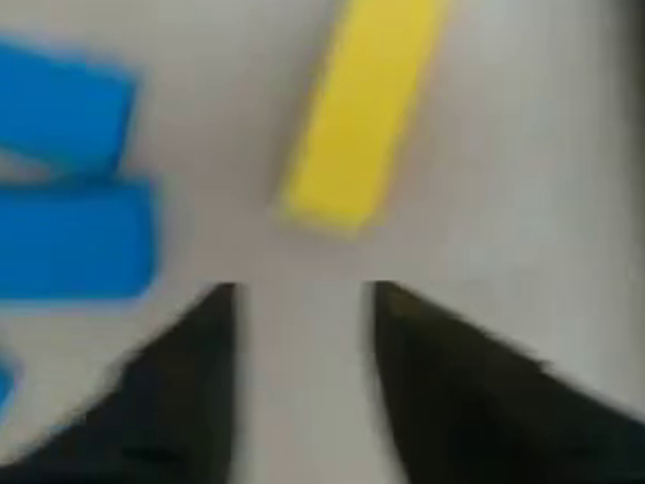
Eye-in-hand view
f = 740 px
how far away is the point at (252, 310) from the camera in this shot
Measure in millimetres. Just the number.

232

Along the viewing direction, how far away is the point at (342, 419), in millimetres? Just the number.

243

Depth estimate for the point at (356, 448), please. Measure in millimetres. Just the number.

246

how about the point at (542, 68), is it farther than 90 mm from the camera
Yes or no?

yes

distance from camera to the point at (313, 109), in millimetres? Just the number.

202

